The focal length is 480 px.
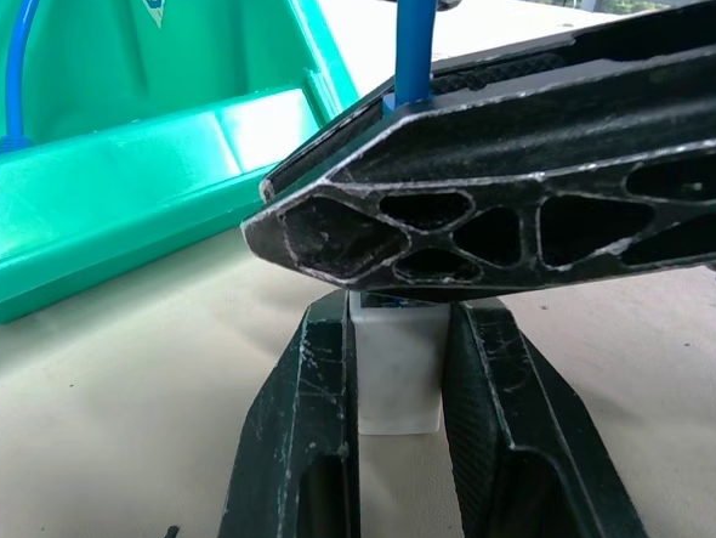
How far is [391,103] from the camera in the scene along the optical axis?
68mm

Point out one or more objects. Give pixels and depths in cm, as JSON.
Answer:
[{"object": "white coupler", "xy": [396, 373], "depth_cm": 8.8}]

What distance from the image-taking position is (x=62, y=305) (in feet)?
0.42

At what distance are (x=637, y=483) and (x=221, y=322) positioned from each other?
99 millimetres

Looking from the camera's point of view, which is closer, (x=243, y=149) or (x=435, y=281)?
(x=435, y=281)

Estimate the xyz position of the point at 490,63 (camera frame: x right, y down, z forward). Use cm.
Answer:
(2.1, -3.3, 7.7)

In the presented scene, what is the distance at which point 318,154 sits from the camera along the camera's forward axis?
0.253ft

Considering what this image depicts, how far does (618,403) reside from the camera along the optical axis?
0.11m

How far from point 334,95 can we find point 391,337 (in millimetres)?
82

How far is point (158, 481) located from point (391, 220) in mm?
68

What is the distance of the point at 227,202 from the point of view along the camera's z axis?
0.414ft

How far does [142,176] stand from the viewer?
11.4 cm

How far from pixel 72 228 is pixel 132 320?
30 mm

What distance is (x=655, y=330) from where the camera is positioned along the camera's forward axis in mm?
124

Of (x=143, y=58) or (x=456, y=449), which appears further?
(x=143, y=58)

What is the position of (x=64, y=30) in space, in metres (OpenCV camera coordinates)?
(-0.123, -0.100, 0.197)

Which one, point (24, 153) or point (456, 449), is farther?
point (24, 153)

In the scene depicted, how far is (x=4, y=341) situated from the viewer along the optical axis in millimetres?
117
